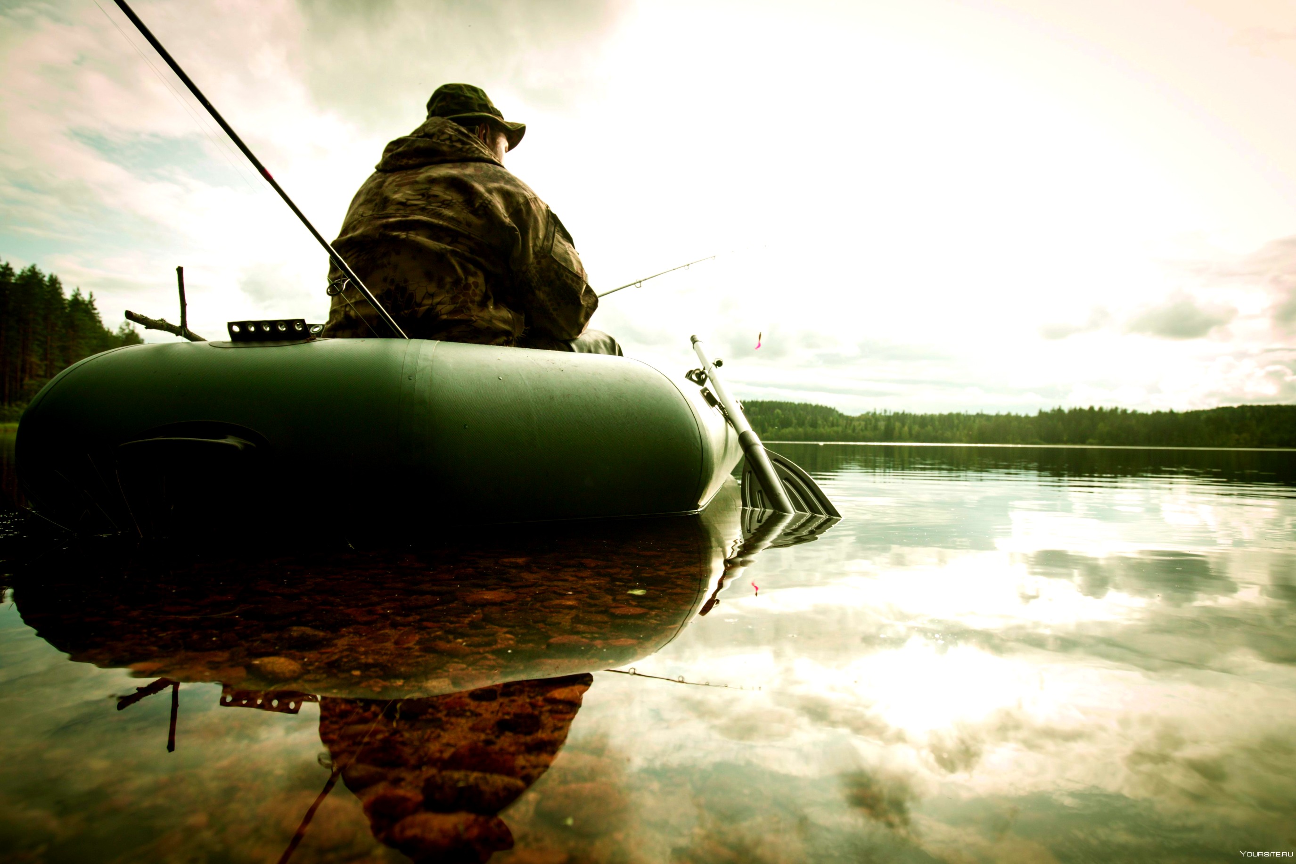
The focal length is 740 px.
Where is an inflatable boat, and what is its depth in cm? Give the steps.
Position in the image: (363, 437)
Endpoints: (21, 437), (736, 437)
Span in the image = 736 − 21 = 715 px
Physical span ≈ 148.6 cm
Depth = focal length × physical span / span in the image = 740 × 148.6 / 715 = 153.8 cm
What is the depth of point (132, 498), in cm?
150.6
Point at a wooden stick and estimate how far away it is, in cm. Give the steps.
Position in the image: (162, 325)
Endpoints: (126, 314), (205, 340)
Span in the image = √((205 − 126)² + (340 − 314)²) = 83 px
Physical span ≈ 17.6 cm
Depth = focal length × physical span / span in the image = 740 × 17.6 / 83 = 156.9 cm
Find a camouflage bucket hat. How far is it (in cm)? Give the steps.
Position in the image: (472, 109)
Endpoints: (433, 94), (525, 132)
Span in the image = √((525 − 433)² + (132 − 94)²) = 100 px
Physical span ≈ 28.4 cm
Depth = focal length × physical span / span in the image = 740 × 28.4 / 100 = 210.2 cm
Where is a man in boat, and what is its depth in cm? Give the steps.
Position in the image: (462, 240)
Endpoints: (384, 152), (617, 354)
Span in the image = √((617 − 384)² + (354 − 152)²) = 308 px
Physical span ≈ 76.1 cm
Depth = focal length × physical span / span in the image = 740 × 76.1 / 308 = 182.8 cm
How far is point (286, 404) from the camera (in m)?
1.484
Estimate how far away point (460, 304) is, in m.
1.777
